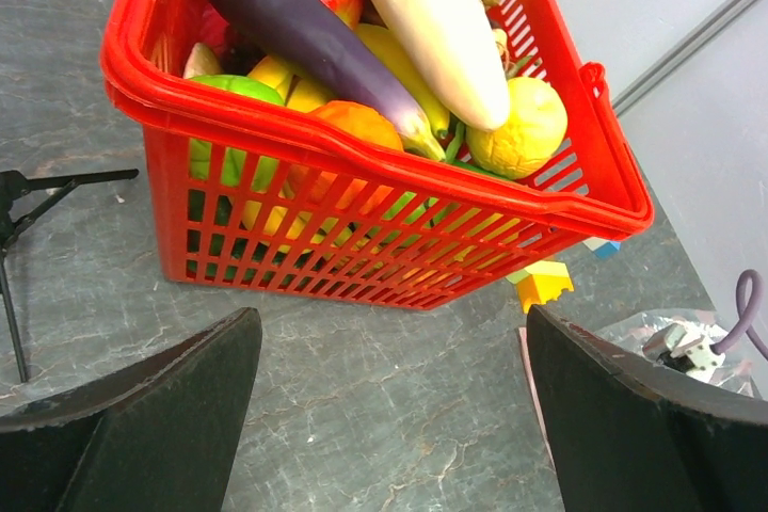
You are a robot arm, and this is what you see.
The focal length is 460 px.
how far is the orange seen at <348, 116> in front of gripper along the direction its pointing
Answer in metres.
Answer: 0.15m
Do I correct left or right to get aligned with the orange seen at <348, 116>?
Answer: left
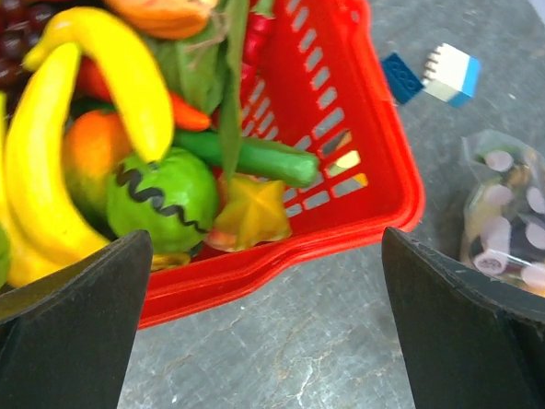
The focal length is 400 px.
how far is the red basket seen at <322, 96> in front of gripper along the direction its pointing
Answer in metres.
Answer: 0.14m
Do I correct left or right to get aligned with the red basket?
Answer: right
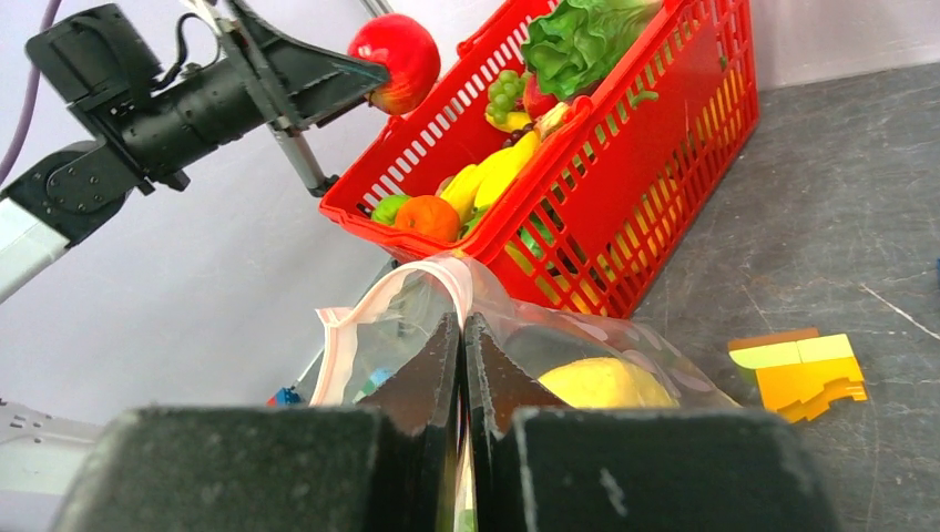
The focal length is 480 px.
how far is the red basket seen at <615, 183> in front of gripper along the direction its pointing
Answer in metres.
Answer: 0.24m
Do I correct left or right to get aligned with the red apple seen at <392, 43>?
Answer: left
